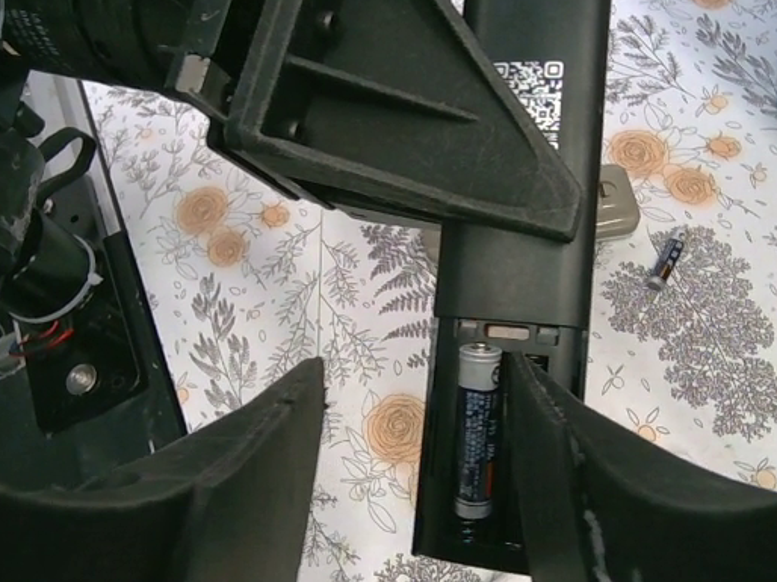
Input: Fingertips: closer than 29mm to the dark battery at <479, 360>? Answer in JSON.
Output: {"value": true}
